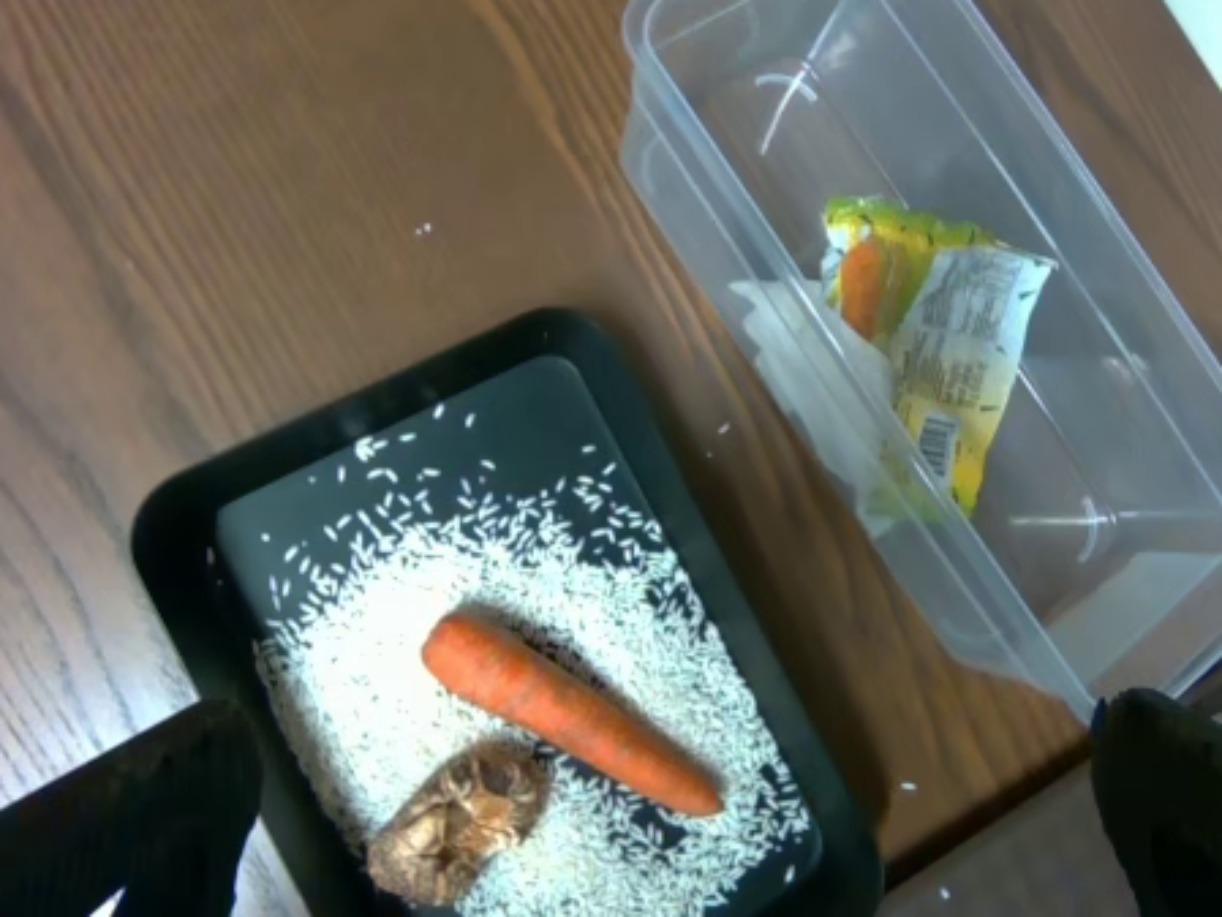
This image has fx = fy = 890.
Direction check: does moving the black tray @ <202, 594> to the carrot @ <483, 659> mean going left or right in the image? right
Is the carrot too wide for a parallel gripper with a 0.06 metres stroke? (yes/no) no
